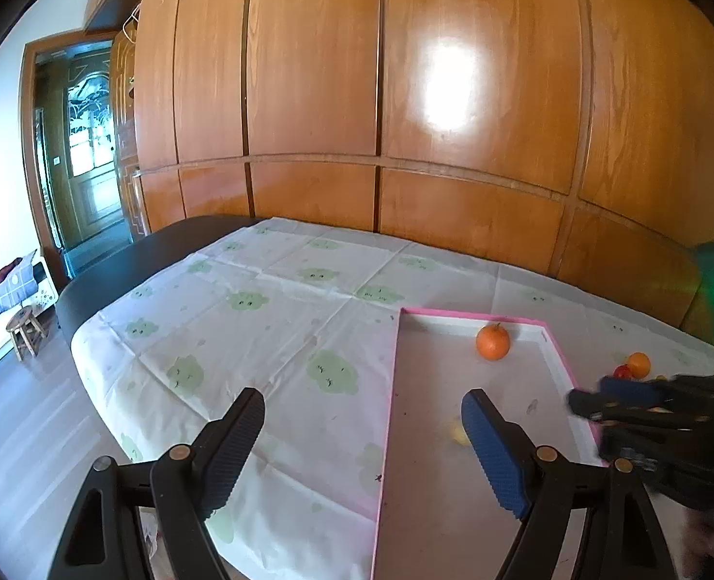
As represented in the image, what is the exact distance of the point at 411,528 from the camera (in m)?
0.15

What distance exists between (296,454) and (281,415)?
4.3 centimetres

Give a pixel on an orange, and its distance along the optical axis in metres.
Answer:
(493, 343), 0.281 metres

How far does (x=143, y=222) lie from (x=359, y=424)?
1.45 metres

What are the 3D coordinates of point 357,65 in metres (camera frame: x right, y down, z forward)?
(-0.002, -0.454, 0.475)

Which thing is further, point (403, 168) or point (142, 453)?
point (403, 168)

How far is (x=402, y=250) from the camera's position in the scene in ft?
1.77

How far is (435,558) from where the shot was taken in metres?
0.13

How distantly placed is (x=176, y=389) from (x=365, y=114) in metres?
0.56

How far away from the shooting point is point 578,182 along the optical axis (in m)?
0.40

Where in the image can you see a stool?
[23, 328]

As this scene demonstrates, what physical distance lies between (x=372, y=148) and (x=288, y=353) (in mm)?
444

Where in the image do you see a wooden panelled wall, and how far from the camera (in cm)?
(413, 117), 48.8 cm

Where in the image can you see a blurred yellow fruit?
[457, 432]

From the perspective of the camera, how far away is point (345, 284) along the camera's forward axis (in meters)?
0.43

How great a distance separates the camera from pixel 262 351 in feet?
1.03

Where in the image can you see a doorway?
(89, 142)

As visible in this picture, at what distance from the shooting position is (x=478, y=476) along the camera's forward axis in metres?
0.18

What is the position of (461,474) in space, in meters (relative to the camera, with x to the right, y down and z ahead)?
(0.080, 0.141, 0.187)

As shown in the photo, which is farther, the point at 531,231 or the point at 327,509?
the point at 531,231

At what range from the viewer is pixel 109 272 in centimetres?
51.1

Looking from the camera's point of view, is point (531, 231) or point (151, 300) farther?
point (531, 231)
